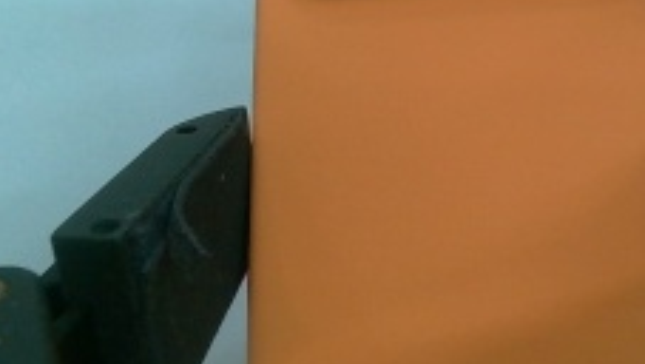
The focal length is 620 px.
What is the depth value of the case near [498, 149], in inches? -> 3.2 in.
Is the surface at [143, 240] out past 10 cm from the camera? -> No.
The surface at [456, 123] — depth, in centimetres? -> 8.3 cm.
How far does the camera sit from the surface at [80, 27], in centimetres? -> 21.2 cm.
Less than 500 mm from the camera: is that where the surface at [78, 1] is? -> Yes.
